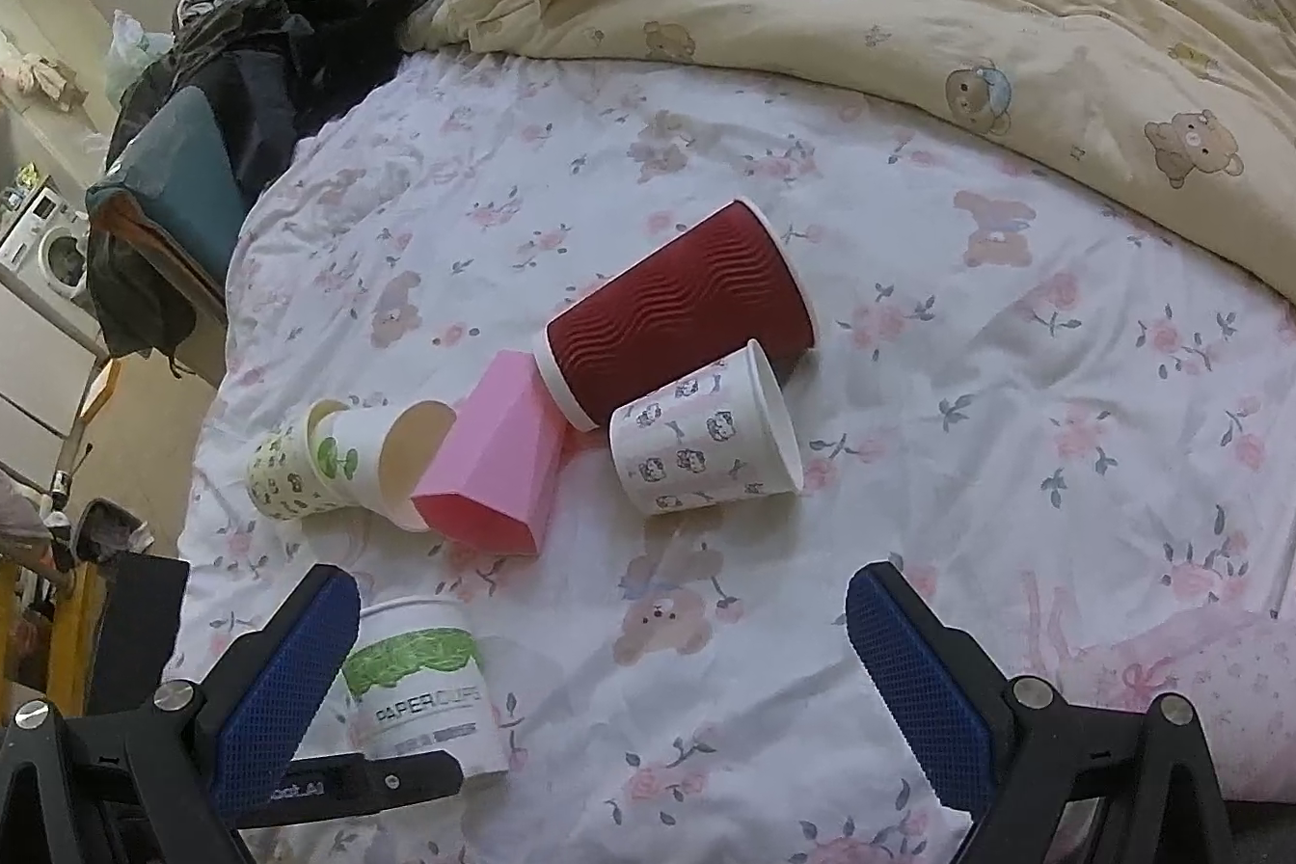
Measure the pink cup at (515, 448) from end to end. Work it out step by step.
Actual size ≈ 8.8 cm
Opposite edges: (464, 543), (547, 391)
Size in pixels = √((547 - 464)² + (543 - 391)²) = 173 px
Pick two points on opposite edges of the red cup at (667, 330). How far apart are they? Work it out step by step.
Actual size ≈ 12.8 cm
Opposite edges: (551, 393), (790, 265)
Size in pixels = √((790 - 551)² + (393 - 265)²) = 271 px
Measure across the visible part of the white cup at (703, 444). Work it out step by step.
Actual size ≈ 5.5 cm
Opposite edges: (679, 380), (724, 501)
Size in pixels = √((724 - 679)² + (501 - 380)²) = 129 px
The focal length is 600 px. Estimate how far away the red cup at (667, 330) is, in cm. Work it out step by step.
Depth = focal length × actual size / size in pixels = 600 × 12.8 / 271 = 28.3 cm
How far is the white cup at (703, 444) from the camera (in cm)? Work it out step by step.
Depth = focal length × actual size / size in pixels = 600 × 5.5 / 129 = 25.6 cm
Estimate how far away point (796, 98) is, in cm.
40.1
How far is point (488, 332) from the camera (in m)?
0.393
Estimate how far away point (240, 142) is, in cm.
67.4
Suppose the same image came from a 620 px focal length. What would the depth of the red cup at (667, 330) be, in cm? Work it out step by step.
Depth = focal length × actual size / size in pixels = 620 × 12.8 / 271 = 29.3 cm
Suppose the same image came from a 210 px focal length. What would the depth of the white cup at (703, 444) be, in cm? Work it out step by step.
Depth = focal length × actual size / size in pixels = 210 × 5.5 / 129 = 9.0 cm
